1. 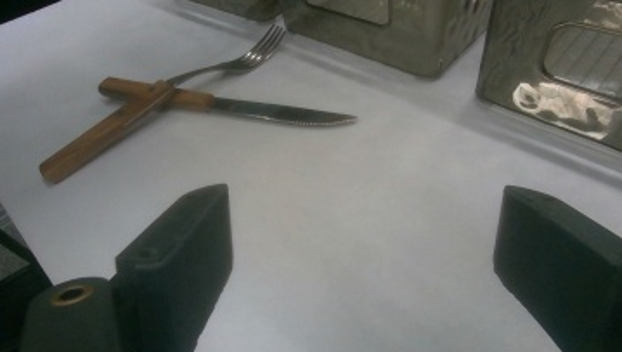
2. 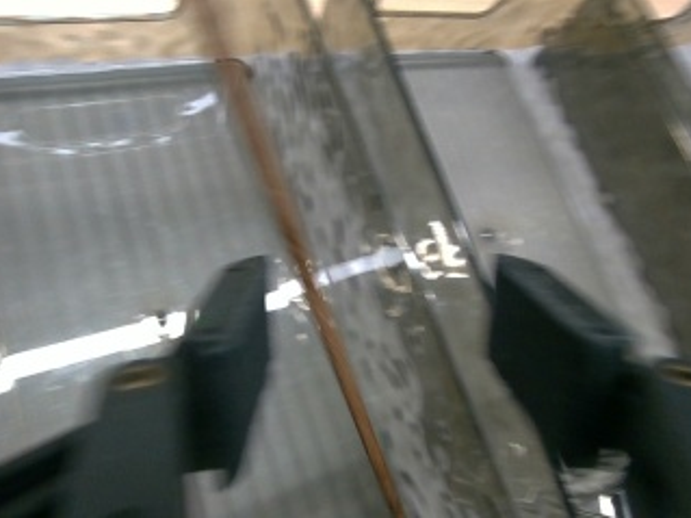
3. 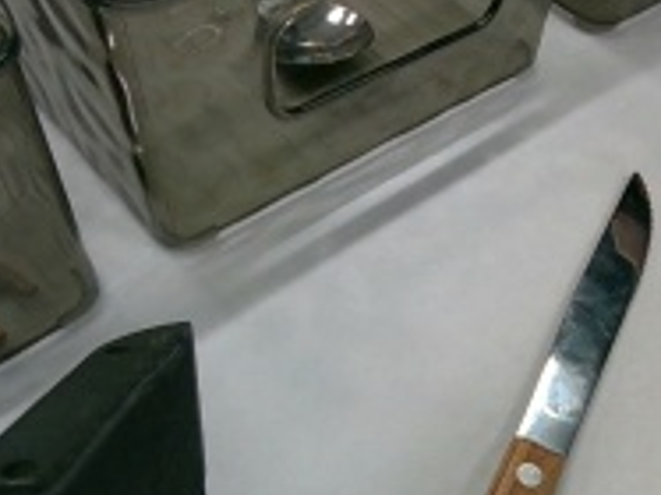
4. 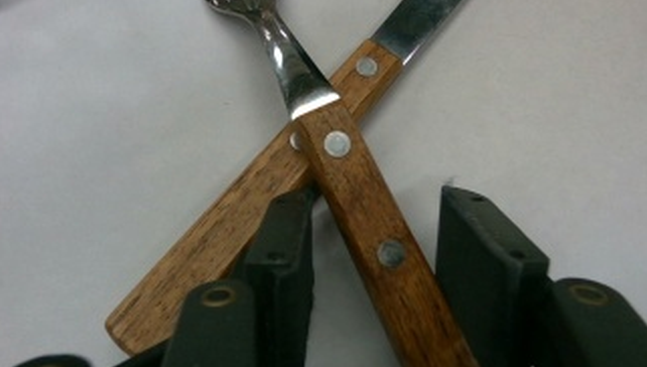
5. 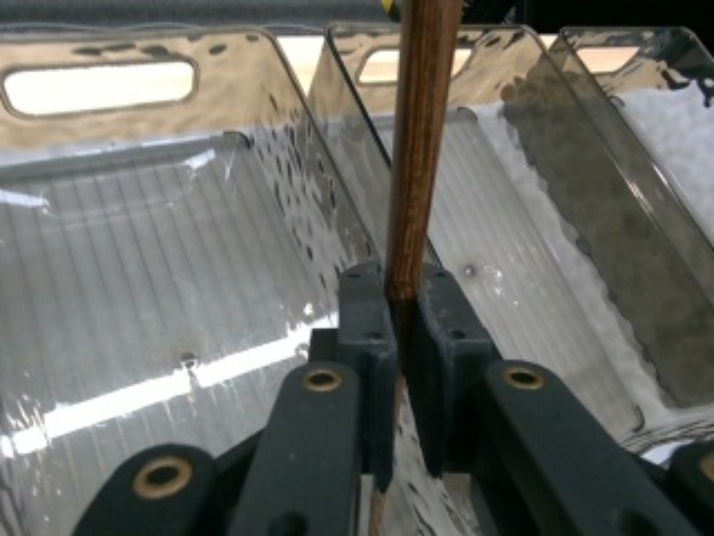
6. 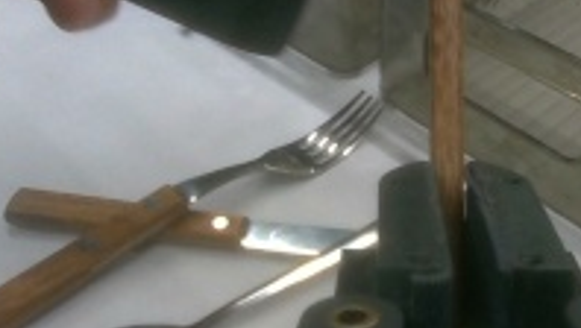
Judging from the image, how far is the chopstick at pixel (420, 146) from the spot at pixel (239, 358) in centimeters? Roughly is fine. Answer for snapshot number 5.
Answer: 19
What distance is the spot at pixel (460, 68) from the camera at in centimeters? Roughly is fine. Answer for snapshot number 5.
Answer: 33
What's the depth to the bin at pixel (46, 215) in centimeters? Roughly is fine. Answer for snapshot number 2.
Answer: 20
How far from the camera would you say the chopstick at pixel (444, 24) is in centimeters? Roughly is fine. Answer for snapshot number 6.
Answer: 10
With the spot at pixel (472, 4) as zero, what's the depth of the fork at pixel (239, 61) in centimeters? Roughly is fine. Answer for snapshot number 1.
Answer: 6
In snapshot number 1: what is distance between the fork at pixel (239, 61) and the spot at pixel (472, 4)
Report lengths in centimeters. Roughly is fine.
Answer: 17
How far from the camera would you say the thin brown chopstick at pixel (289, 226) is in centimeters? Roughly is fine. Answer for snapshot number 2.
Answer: 23
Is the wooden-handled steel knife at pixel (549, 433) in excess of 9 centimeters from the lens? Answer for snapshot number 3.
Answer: yes
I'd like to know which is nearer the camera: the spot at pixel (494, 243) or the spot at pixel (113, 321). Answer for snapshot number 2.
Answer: spot at pixel (113, 321)
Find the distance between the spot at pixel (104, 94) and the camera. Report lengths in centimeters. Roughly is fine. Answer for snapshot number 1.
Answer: 30
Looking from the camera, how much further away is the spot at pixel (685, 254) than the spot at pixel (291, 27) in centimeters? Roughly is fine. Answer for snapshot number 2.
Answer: 5
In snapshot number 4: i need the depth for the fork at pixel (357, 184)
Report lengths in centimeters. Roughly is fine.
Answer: 9
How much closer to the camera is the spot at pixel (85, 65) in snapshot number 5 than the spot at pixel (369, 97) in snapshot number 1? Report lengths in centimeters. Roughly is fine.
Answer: 5
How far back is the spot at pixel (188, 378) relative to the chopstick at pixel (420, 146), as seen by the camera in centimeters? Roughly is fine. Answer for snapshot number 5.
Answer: 15
